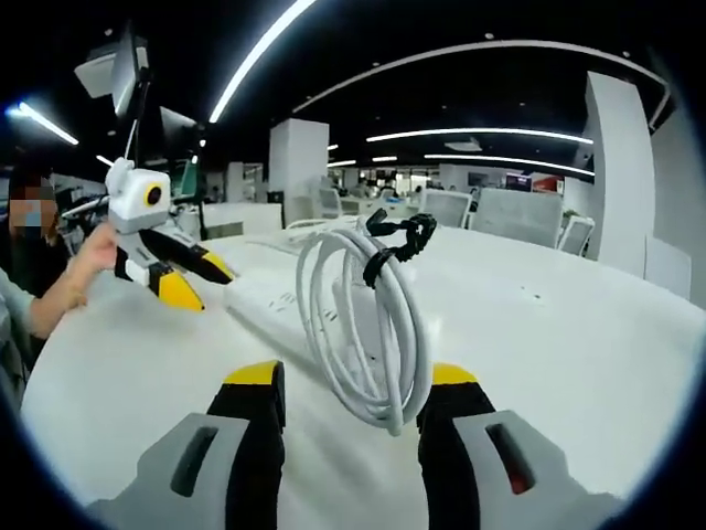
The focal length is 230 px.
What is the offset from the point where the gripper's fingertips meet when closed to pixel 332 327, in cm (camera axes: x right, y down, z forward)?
(-2.5, -1.1, 3.3)

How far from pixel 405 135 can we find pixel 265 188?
3393mm

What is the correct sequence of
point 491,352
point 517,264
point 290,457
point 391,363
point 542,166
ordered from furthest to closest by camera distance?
point 542,166 → point 517,264 → point 491,352 → point 290,457 → point 391,363

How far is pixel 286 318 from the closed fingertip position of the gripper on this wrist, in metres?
0.079

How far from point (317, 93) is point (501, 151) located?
3794 millimetres

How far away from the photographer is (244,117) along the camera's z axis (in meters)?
3.919

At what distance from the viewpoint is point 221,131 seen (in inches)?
171.93

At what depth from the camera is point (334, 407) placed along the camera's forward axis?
12.2 centimetres

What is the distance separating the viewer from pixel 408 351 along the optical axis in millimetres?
58

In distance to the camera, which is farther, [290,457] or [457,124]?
[457,124]

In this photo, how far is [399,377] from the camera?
2.38 inches

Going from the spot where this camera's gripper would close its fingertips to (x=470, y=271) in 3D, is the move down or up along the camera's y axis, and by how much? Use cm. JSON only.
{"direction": "up", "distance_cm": 4.3}

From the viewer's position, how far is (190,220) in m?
1.608

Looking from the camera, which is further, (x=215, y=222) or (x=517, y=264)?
(x=215, y=222)

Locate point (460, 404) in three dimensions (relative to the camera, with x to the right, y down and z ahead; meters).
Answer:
(0.038, 0.050, 0.065)

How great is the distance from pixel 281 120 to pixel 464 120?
376.3 cm

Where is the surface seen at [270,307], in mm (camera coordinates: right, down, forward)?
(-68, 37, 187)

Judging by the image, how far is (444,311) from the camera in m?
0.234

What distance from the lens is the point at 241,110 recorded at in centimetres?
360.0

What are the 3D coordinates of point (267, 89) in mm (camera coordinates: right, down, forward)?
(-1452, -2999, 3013)

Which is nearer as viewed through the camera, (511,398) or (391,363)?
(391,363)

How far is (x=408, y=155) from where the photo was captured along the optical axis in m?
4.684

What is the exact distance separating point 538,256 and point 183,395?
0.729 meters

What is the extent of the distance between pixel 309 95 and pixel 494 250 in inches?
167.15

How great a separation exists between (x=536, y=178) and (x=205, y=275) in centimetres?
524.2

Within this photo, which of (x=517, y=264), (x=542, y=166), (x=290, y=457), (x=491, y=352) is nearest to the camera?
(x=290, y=457)

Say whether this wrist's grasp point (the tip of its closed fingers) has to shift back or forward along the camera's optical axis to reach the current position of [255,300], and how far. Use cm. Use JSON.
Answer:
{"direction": "forward", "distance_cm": 7.1}
